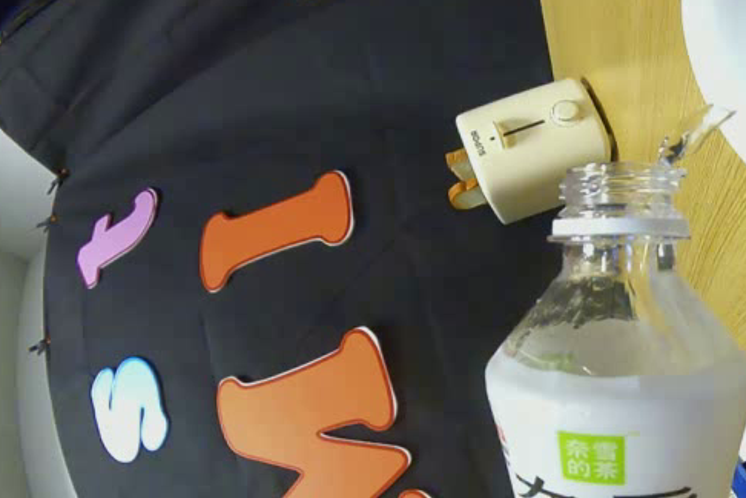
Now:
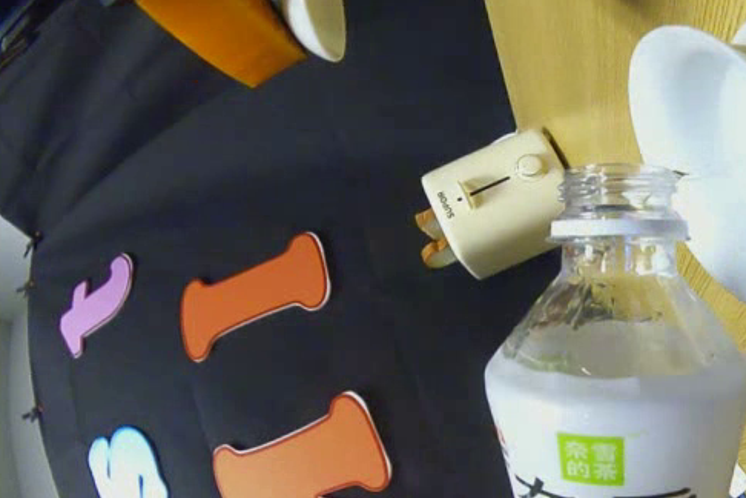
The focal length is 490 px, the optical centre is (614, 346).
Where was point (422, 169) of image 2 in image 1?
[458, 110]
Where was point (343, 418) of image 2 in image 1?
[353, 354]
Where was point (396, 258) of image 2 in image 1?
[422, 198]
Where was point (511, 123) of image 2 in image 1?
[549, 74]
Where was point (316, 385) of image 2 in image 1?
[330, 319]
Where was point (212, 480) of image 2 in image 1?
[214, 413]
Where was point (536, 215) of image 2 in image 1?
[566, 161]
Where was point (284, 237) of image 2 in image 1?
[312, 174]
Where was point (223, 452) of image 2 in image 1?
[228, 384]
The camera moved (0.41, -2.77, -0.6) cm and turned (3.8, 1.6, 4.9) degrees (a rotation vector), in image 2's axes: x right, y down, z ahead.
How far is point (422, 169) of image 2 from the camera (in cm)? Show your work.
Match in image 1: (458, 110)
Lens distortion: too large to triangulate
Depth by eye ≈ 61.4 cm
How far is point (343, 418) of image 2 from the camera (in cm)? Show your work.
Match in image 1: (353, 354)
Lens distortion: too large to triangulate
Depth by eye ≈ 61.1 cm
